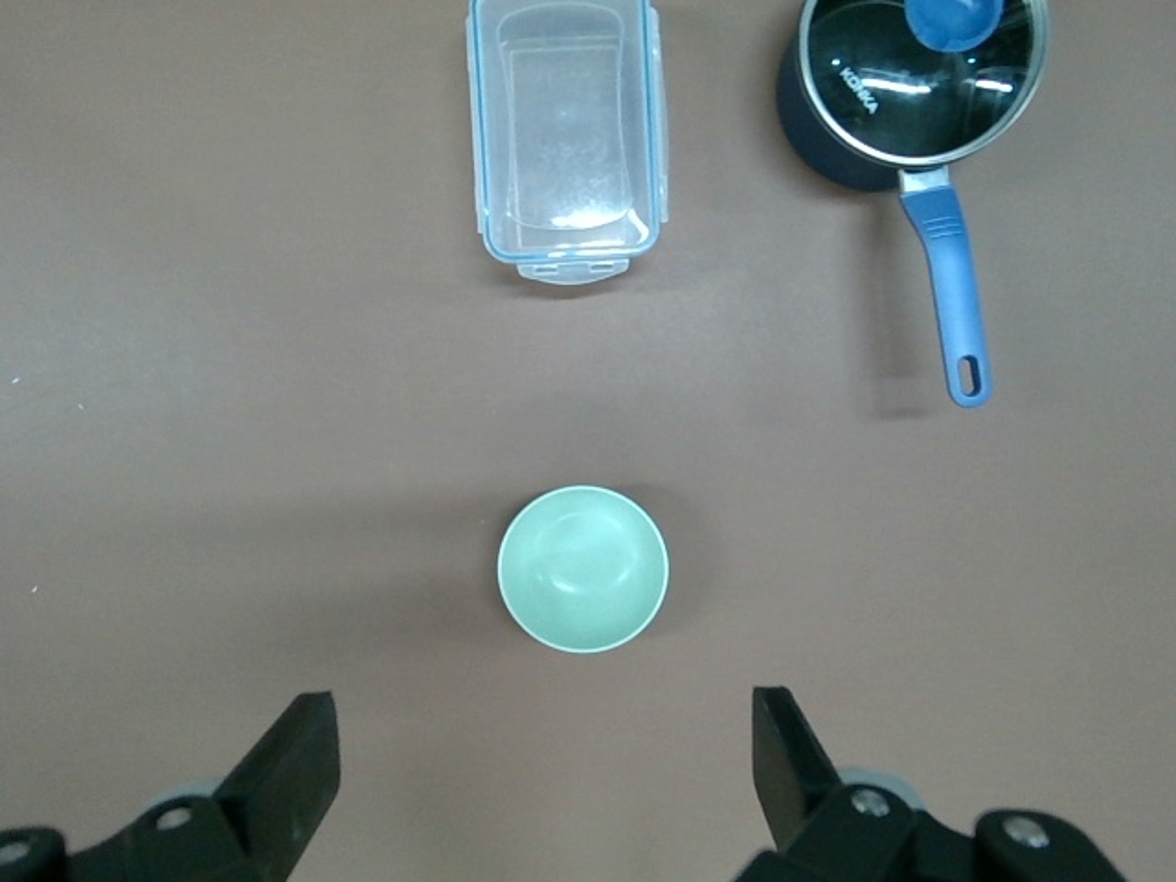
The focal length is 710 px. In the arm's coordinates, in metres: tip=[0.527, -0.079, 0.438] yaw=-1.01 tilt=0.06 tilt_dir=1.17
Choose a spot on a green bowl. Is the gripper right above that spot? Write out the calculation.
Green bowl: at (581, 555)
Going straight down, the gripper lands at: (591, 482)
Gap right in the picture ~ -0.010 m
Gap up in the picture ~ -0.066 m
Picture right, in the arm's axes = (cos(yaw), sin(yaw)) = (cos(-1.01), sin(-1.01)) = (0.532, -0.847)
Picture up, in the arm's axes = (-sin(yaw), cos(yaw)) = (0.847, 0.532)
Move = gap right * picture right + gap up * picture up = -0.010 * (0.532, -0.847) + (-0.066) * (0.847, 0.532) = (-0.061, -0.027) m
Target = tip + move = (0.527, -0.079) + (-0.061, -0.027) = (0.466, -0.106) m
Length of the move = sqrt((-0.061)**2 + (-0.027)**2) = 0.067 m
Lined up (within 0.02 m)? 0.067 >= 0.02, so no
